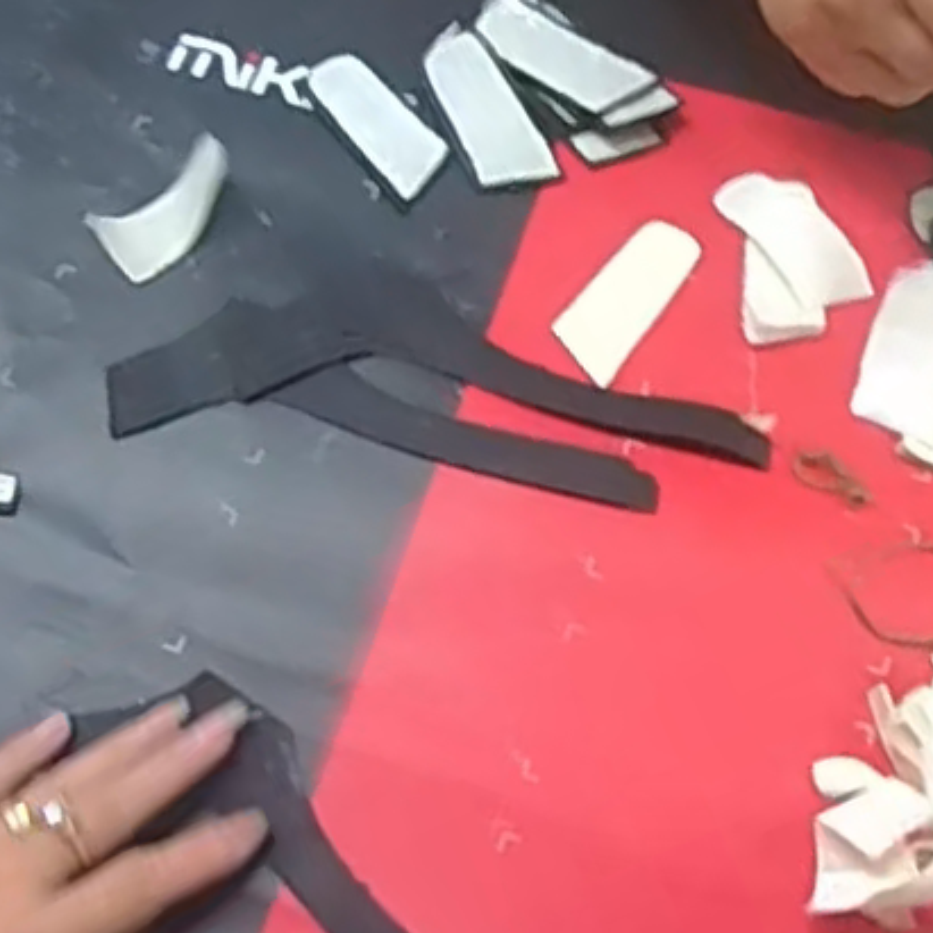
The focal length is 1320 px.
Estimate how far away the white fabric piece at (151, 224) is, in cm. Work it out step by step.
Opposite edges: (98, 242), (227, 151)
Actual size: about 5.9 cm
Apparent size = sqrt((227 - 98)^2 + (242 - 151)^2) = 158 px
Depth = focal length * actual size / apparent size = 1320 * 5.9 / 158 = 49.3 cm
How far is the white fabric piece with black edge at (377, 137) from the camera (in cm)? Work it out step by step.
Opposite edges: (314, 65), (430, 181)
Actual size: about 6.5 cm
Apparent size = sqrt((430 - 314)^2 + (181 - 65)^2) = 164 px
Depth = focal length * actual size / apparent size = 1320 * 6.5 / 164 = 52.3 cm
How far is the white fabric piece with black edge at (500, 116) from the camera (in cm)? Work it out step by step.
Opposite edges: (446, 29), (525, 183)
Actual size: about 6.8 cm
Apparent size = sqrt((525 - 446)^2 + (183 - 29)^2) = 173 px
Depth = focal length * actual size / apparent size = 1320 * 6.8 / 173 = 51.9 cm
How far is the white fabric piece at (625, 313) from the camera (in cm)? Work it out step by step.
Opposite edges: (678, 227), (578, 366)
Actual size: about 6.3 cm
Apparent size = sqrt((678 - 578)^2 + (366 - 227)^2) = 171 px
Depth = focal length * actual size / apparent size = 1320 * 6.3 / 171 = 48.6 cm
